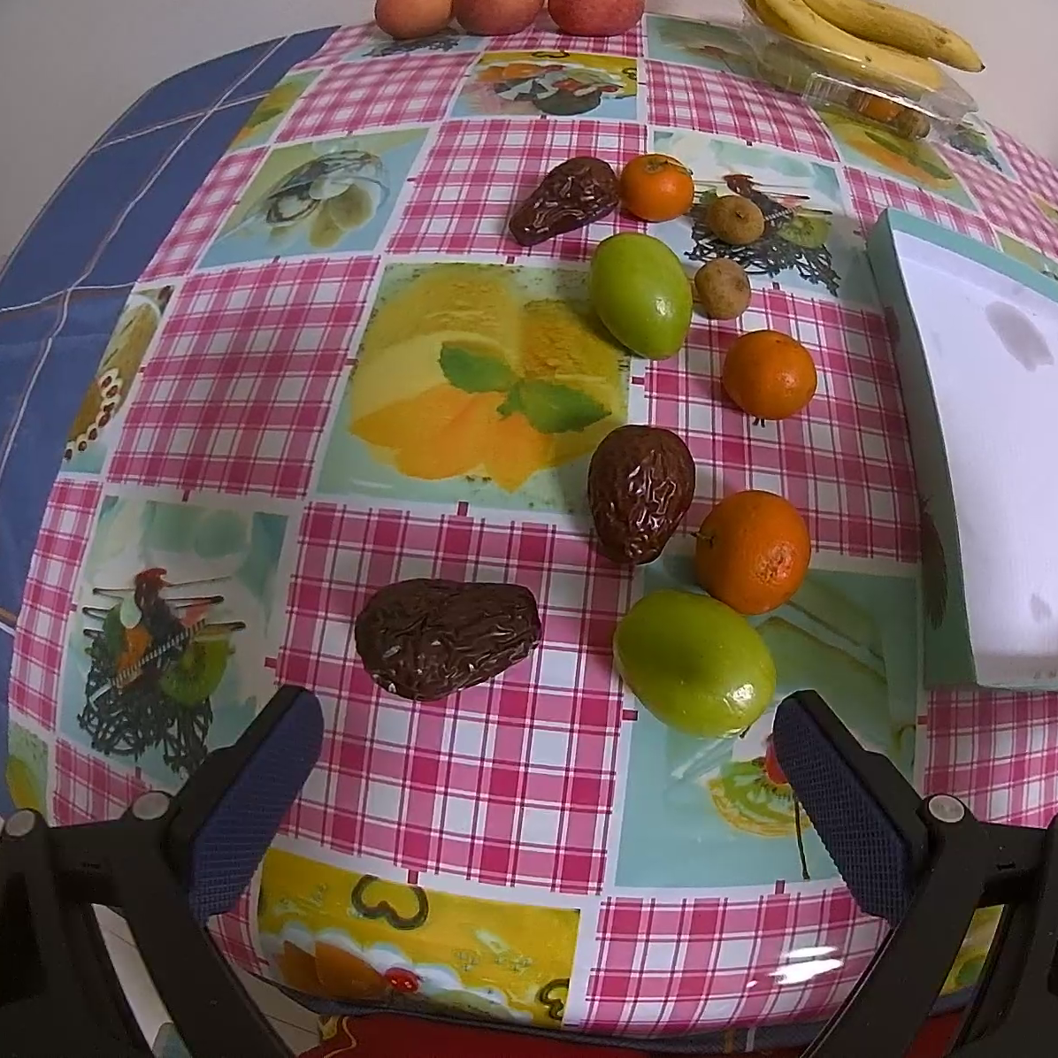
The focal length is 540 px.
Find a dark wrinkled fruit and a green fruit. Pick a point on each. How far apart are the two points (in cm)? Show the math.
Dark wrinkled fruit: pixel (447, 639), depth ≈ 15.0 cm
Green fruit: pixel (694, 661), depth ≈ 14.0 cm
Gap in the image plane ≈ 6.8 cm
Depth gap = 15.0 − 14.0 = 1.0 cm
Straight-line distance = √(gap in the image plane² + depth gap²) = √(6.8² + 1.0²) = 6.9 cm
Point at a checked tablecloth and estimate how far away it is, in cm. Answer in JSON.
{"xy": [447, 758], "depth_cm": 16.4}
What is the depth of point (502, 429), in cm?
20.0
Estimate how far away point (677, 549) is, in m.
0.18
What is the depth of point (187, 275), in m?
0.23
